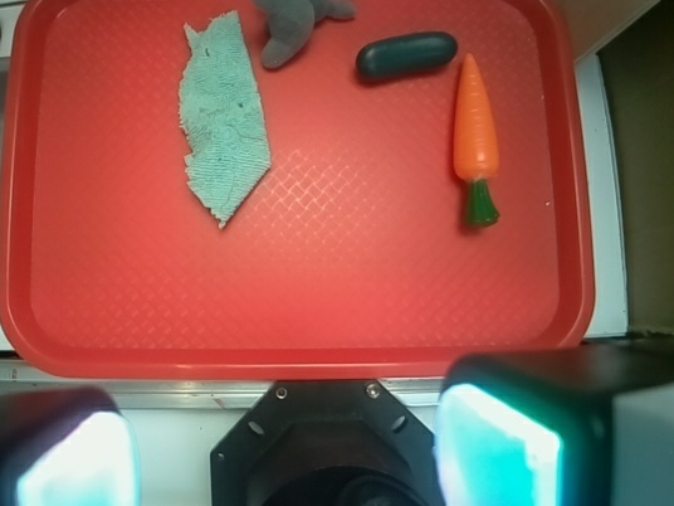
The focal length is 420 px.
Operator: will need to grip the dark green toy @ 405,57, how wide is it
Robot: ~2.6 cm
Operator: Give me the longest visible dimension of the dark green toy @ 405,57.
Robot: ~7.1 cm
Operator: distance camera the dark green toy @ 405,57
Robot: ~27.7 cm
